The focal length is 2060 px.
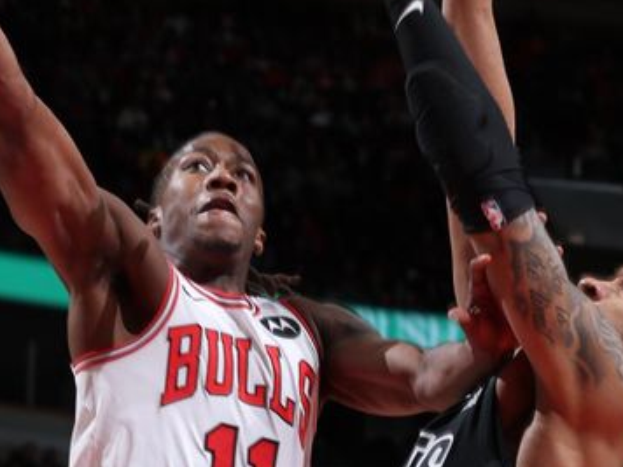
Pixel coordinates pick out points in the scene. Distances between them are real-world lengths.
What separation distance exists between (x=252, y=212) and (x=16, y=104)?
0.77 metres

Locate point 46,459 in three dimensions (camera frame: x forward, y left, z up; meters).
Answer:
(18.19, 2.35, -2.01)

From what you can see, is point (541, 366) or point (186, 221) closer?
point (541, 366)

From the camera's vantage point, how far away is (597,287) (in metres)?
4.64

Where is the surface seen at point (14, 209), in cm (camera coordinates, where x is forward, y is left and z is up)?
(458, 66, 5)

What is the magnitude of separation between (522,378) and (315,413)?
0.71m

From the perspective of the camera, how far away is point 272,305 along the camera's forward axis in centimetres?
507

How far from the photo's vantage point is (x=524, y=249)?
4.10 m

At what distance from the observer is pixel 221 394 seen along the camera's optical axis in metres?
4.68

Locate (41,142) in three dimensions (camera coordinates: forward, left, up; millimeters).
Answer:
(4530, 596, 201)

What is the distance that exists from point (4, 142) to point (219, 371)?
72cm

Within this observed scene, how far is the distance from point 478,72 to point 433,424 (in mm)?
829

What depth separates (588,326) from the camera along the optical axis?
4.13 metres

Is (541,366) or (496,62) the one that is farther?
(496,62)

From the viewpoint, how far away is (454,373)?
15.6ft

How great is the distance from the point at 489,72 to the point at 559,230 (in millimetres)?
15179

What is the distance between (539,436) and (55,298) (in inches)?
564

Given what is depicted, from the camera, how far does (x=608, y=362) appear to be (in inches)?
163

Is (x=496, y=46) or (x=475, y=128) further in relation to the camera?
(x=496, y=46)

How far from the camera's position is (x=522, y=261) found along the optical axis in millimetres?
4097

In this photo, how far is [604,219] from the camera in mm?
20300
